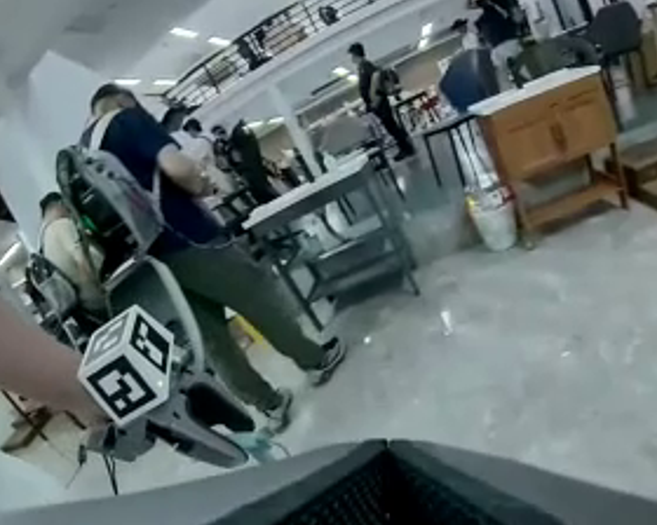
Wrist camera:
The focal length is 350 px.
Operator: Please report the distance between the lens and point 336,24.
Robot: 5700 millimeters
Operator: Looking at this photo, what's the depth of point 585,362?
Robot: 911 millimeters
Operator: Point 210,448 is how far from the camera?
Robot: 340 millimeters
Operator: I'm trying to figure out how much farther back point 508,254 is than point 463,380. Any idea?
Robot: 548 millimeters
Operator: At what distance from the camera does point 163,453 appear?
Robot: 1801 millimeters
